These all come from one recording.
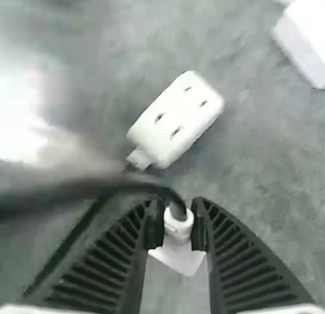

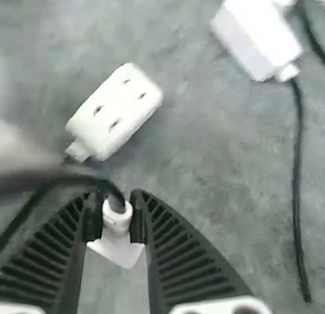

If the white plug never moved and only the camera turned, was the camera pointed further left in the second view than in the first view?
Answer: no
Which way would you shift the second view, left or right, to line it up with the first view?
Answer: right
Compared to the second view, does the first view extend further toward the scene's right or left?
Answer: left
